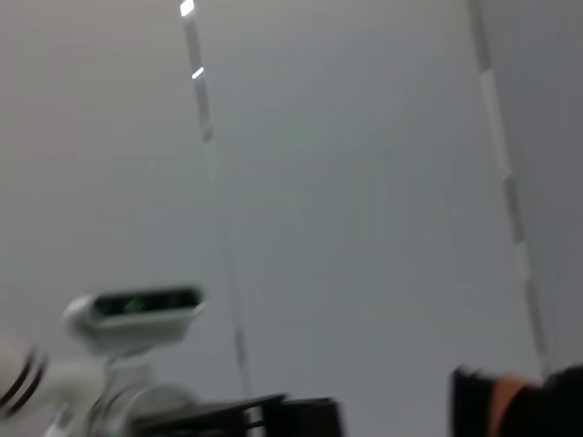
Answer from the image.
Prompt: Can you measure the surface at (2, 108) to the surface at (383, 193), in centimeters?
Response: 49.4 cm.

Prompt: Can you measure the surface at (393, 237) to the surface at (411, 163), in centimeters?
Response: 10.7 cm.

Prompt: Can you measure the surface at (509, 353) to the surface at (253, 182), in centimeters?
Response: 41.3 cm.

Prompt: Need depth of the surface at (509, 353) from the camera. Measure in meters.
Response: 0.895 m.

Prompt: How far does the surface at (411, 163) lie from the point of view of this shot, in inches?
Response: 35.8 in.

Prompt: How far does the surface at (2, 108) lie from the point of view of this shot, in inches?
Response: 32.4 in.

